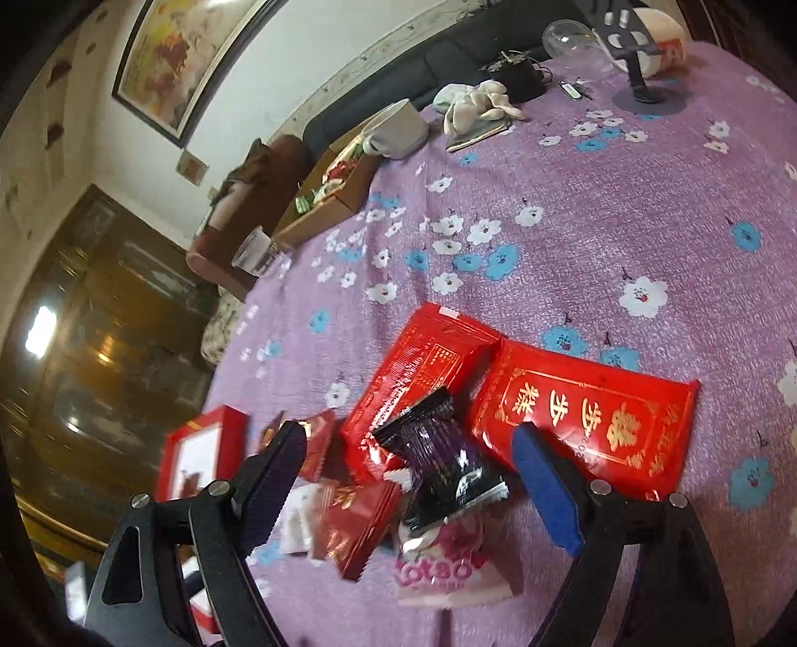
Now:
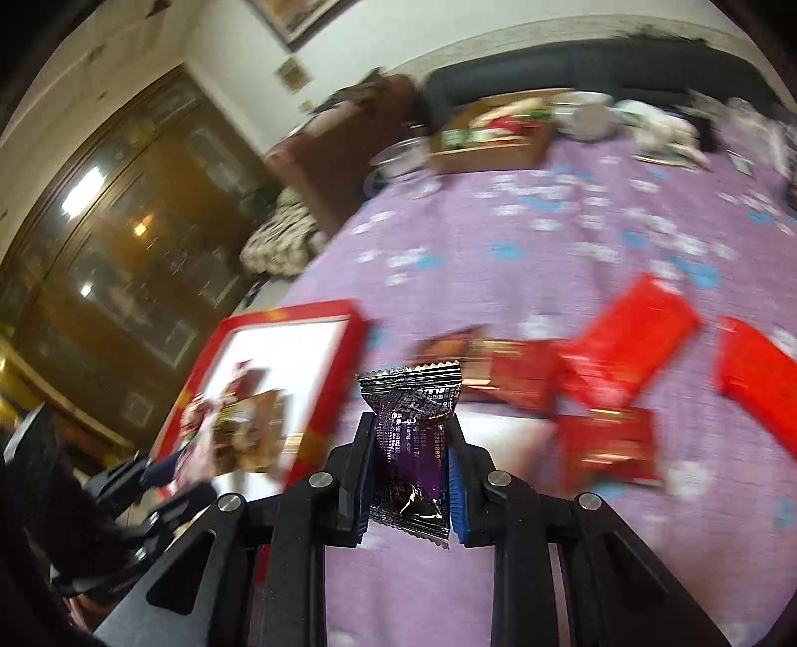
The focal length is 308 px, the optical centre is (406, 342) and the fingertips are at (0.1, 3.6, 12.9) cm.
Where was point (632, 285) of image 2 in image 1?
[408, 319]
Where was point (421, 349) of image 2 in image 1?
[261, 438]
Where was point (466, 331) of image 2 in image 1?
[277, 419]
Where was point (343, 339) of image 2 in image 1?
[224, 441]
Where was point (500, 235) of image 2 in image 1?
[318, 305]
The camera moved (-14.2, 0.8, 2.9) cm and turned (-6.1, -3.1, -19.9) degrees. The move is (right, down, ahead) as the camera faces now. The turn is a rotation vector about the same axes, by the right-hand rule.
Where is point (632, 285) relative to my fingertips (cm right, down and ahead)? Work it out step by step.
Same point in image 1: (408, 319)
Lens distortion: too large to triangulate
Depth ≈ 16.8 cm
Right of the camera ≈ 15.6 cm
Down from the camera ≈ -4.0 cm
Offset = (right, down, depth) - fingertips = (15.6, -4.0, 16.8) - (0.1, 3.6, 12.9) = (15.5, -7.6, 3.9) cm
Would closing now pinch that exact spot? no
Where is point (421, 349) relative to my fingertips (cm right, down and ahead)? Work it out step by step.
Same point in image 1: (261, 438)
Lens distortion: too large to triangulate
Depth ≈ 22.0 cm
Right of the camera = (x - centre x) × depth / focal length = (421 - 406) × 22.0 / 308 = 1.1 cm
Down from the camera = (y - centre y) × depth / focal length = (349 - 342) × 22.0 / 308 = 0.5 cm
Offset = (right, down, depth) - fingertips = (1.1, 0.5, 22.0) - (0.1, 3.6, 12.9) = (1.0, -3.1, 9.1) cm
Would closing now pinch that exact spot? no
